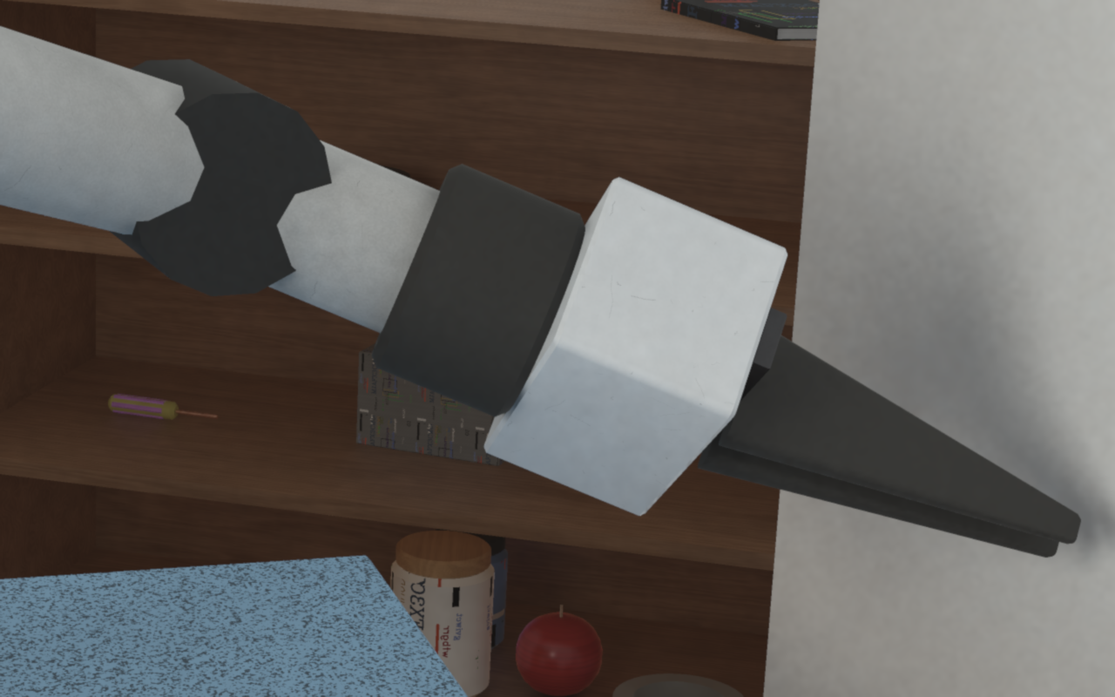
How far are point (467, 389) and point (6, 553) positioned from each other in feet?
4.480

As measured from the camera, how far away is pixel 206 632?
2.777 feet

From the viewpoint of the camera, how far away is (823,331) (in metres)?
0.955

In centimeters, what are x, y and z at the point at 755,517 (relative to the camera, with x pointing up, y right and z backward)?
(-13.0, 15.3, -178.6)

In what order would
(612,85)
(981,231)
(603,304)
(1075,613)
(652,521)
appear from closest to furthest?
(603,304)
(1075,613)
(981,231)
(652,521)
(612,85)

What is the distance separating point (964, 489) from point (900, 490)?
0.070ft

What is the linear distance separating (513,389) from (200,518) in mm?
1489

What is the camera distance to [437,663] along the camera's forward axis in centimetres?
83.0

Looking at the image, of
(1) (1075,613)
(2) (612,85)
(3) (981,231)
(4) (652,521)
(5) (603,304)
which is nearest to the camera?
(5) (603,304)

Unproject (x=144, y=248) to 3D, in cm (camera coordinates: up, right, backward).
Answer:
(2.9, -12.1, -67.8)

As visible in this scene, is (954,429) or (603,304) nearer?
(603,304)

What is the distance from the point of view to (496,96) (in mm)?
1987

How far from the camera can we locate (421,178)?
201.9 cm

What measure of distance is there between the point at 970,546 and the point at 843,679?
5.00 inches

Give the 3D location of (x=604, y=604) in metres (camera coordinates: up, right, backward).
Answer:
(-0.230, 0.043, -2.078)

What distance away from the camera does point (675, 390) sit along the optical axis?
670 millimetres

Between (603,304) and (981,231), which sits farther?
(981,231)

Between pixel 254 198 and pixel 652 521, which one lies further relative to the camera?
pixel 652 521

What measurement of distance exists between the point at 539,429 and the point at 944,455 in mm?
127

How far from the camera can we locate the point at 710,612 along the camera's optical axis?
2.058 m

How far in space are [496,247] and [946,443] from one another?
0.157m

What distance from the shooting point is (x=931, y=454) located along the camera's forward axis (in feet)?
2.375

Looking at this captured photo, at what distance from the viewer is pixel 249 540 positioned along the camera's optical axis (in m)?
2.141
